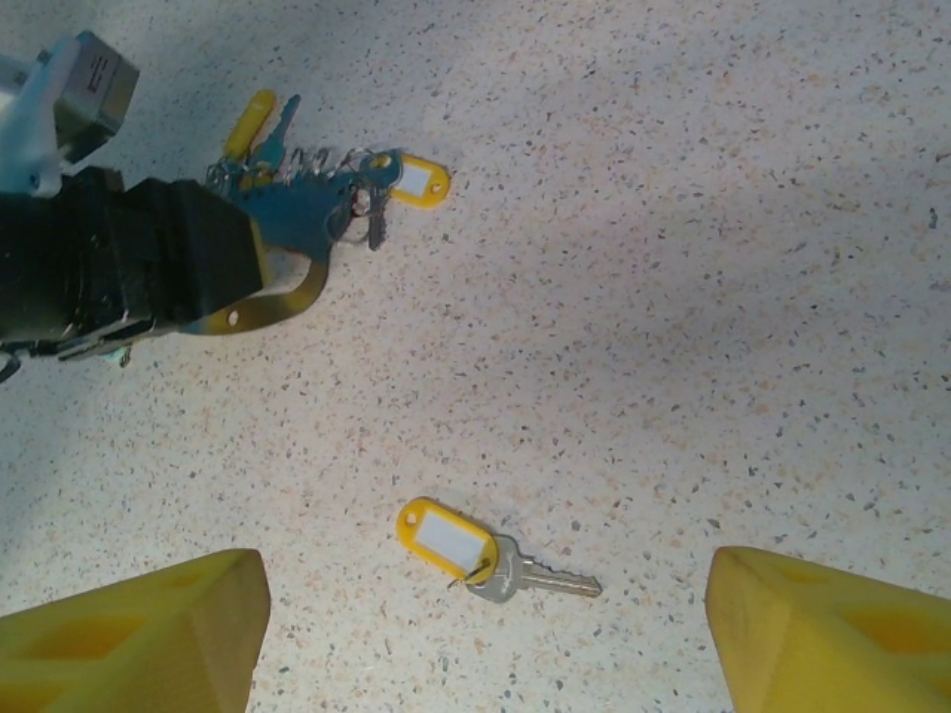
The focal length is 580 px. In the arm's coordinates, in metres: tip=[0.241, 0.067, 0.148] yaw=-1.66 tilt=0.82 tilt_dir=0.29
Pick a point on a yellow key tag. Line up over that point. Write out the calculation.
Yellow key tag: pixel (443, 538)
Going straight down, the gripper lands at: (622, 552)
Gap right in the image ≈ -0.072 m
Gap up in the image ≈ 0.006 m
Image right, in the arm's axes = (cos(yaw), sin(yaw)) = (cos(-1.66), sin(-1.66)) = (-0.089, -0.996)
Image up, in the arm's axes = (-sin(yaw), cos(yaw)) = (0.996, -0.089)
Move = gap right × image right + gap up × image up = -0.072 × (-0.089, -0.996) + 0.006 × (0.996, -0.089) = (0.012, 0.071) m
New position = tip + move = (0.241, 0.067) + (0.012, 0.071) = (0.253, 0.138) m
Length of the move = √(0.012² + 0.071²) = 0.072 m
Already lined up (within 0.02 m)? 0.072 ≥ 0.02, so no
